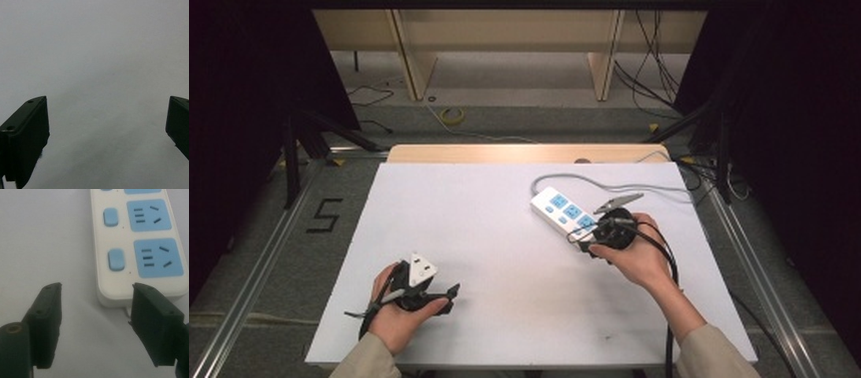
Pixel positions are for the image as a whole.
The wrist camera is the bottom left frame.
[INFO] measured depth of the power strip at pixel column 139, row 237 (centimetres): 15.7
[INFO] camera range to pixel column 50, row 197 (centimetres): 21.0
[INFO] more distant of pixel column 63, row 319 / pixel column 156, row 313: pixel column 63, row 319
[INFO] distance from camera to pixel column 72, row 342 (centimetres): 15.3
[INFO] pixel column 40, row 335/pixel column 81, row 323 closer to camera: pixel column 40, row 335
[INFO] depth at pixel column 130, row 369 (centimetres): 14.6
